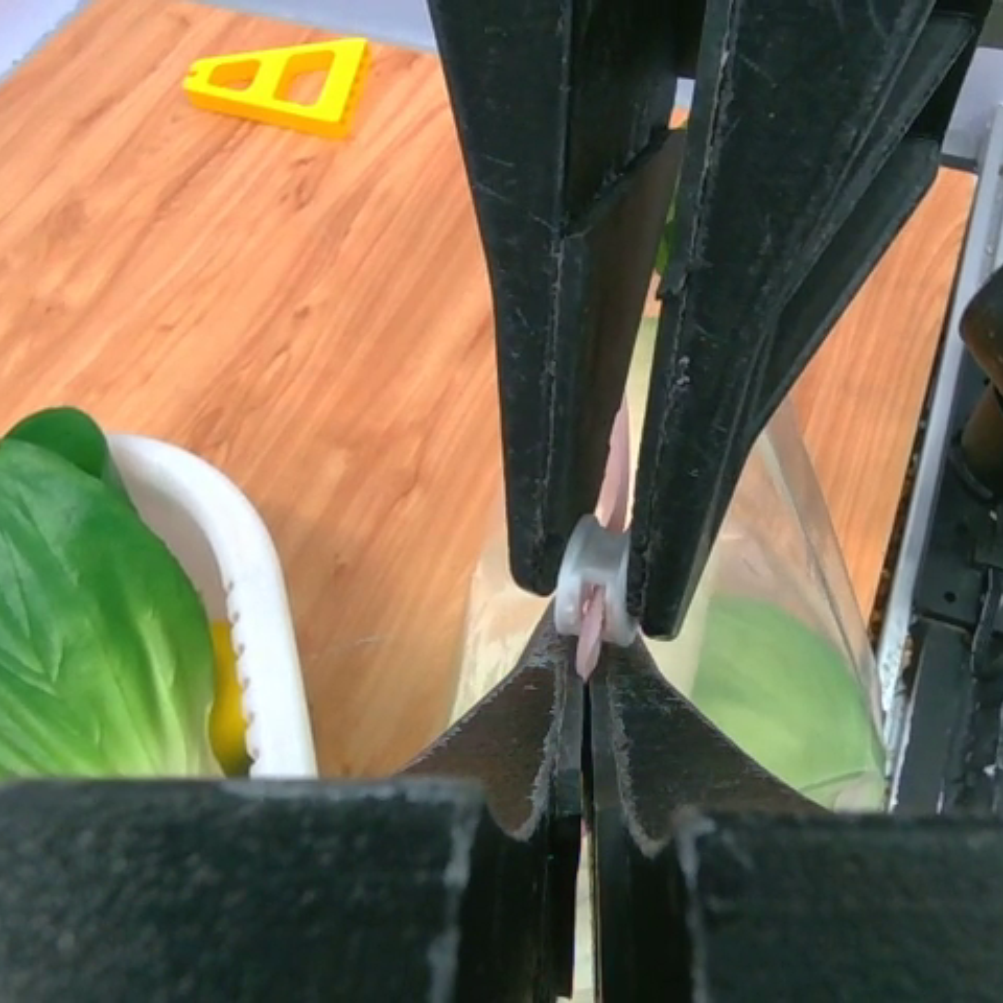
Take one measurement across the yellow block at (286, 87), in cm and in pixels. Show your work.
True size ≈ 12.8 cm
Opposite edges: (184, 87), (360, 87)
Apparent size = 360 - 184 = 176 px
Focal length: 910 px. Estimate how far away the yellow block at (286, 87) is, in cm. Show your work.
Depth = focal length × true size / apparent size = 910 × 12.8 / 176 = 66.2 cm
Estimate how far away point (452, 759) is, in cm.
8.2
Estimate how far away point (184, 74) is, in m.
0.677
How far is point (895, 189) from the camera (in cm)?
12.5
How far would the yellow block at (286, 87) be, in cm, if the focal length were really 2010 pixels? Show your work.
Depth = focal length × true size / apparent size = 2010 × 12.8 / 176 = 146.2 cm
